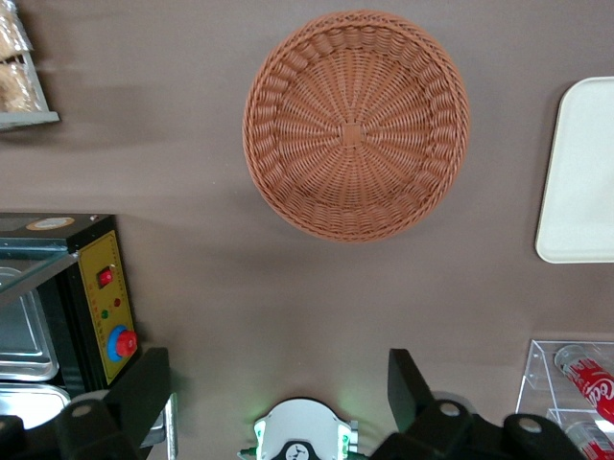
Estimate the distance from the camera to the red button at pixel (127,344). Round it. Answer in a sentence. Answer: The red button at pixel (127,344) is at a depth of 63 cm.
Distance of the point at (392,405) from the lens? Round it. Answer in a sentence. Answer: The point at (392,405) has a depth from the camera of 14 cm.
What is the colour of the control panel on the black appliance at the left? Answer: Yellow
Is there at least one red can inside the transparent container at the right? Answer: Yes
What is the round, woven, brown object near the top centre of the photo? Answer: A wicker basket
